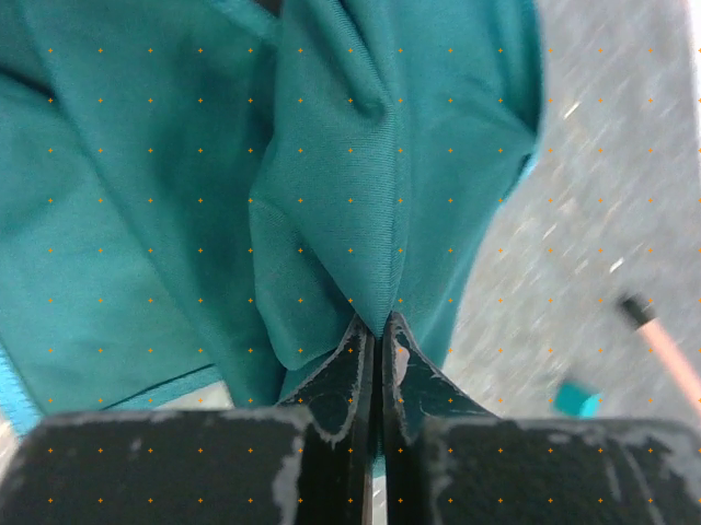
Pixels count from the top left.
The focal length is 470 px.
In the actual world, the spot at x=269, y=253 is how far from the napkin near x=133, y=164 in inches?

2.3

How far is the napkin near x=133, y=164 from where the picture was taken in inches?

6.5

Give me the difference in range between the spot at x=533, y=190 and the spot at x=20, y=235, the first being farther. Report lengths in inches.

5.4

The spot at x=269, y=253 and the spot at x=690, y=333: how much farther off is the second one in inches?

14.9

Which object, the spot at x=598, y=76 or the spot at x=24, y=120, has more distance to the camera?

spot at x=598, y=76

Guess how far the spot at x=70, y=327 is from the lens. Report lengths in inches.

6.8

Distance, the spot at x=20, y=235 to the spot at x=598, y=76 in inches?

12.7

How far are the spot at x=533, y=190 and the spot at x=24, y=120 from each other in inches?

10.2

